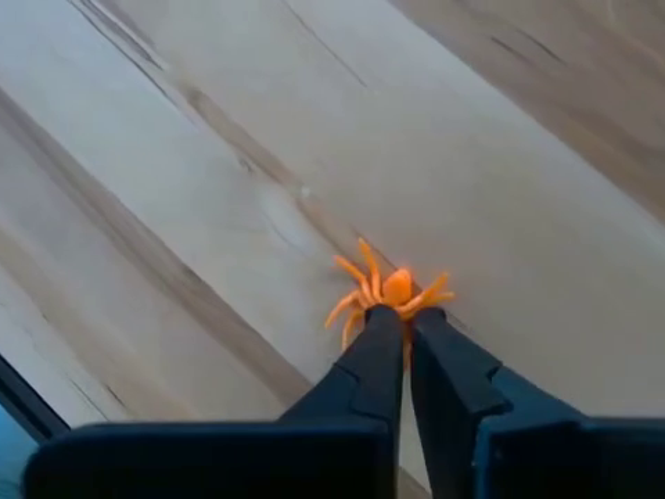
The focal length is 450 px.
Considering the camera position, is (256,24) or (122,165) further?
(122,165)

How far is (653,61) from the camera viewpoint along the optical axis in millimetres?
80

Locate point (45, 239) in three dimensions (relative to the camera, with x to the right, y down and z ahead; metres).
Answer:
(-0.098, -0.004, 0.162)

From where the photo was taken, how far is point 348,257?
0.382 ft

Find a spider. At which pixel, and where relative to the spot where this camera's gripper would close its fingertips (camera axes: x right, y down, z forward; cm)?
(387, 294), offset (-0.5, -0.8, 0.3)

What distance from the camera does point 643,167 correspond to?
85mm

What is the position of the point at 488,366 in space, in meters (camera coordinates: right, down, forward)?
(0.025, 0.019, 0.072)

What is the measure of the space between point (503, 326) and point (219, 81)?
0.309ft

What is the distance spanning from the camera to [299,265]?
123 mm

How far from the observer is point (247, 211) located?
0.126 m

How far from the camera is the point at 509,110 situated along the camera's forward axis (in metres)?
0.092

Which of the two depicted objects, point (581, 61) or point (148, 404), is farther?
point (148, 404)

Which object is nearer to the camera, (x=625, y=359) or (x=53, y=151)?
(x=625, y=359)

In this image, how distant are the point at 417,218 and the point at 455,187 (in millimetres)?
11

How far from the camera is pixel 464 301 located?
107 millimetres

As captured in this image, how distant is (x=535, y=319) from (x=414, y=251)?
0.105 feet

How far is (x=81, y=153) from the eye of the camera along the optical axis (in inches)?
5.72

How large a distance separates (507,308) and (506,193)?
27 mm
